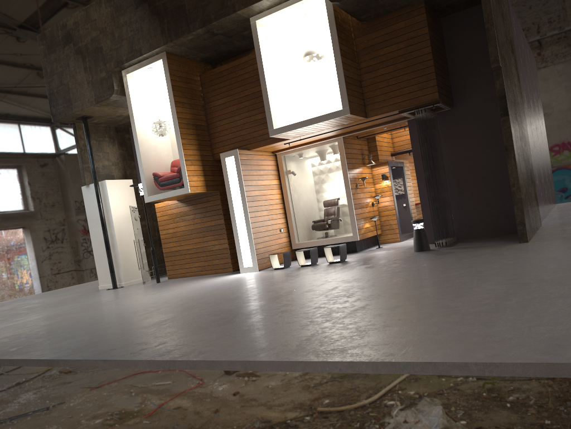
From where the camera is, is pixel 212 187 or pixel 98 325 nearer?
pixel 98 325

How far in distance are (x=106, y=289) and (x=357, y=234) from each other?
7537 mm

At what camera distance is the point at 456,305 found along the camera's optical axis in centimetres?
496

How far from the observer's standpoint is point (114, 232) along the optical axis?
48.1 feet

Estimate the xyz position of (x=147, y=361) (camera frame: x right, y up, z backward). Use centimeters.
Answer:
(-136, -120, -486)

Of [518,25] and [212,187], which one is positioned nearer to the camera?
[212,187]

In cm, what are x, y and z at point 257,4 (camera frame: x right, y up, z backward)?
(-59, 498, -1047)

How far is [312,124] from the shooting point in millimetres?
10611

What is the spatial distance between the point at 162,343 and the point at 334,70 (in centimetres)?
875

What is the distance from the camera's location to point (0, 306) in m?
15.0

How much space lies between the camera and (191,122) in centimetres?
1270

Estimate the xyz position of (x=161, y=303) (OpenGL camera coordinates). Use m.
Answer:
(-2.29, -1.19, -9.16)

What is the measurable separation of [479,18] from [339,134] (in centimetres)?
398

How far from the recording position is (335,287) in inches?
295

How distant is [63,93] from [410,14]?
31.5ft

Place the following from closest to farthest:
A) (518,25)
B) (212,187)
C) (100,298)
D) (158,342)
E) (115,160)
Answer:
1. (158,342)
2. (100,298)
3. (212,187)
4. (518,25)
5. (115,160)

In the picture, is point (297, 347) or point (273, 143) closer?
point (297, 347)

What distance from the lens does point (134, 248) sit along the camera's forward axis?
1518 cm

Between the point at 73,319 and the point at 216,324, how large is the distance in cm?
414

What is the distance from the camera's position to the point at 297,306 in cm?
640

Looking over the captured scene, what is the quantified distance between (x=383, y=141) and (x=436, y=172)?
4.14 metres

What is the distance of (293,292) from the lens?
7751 millimetres

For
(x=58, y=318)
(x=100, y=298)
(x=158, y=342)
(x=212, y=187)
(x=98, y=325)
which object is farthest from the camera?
(x=212, y=187)
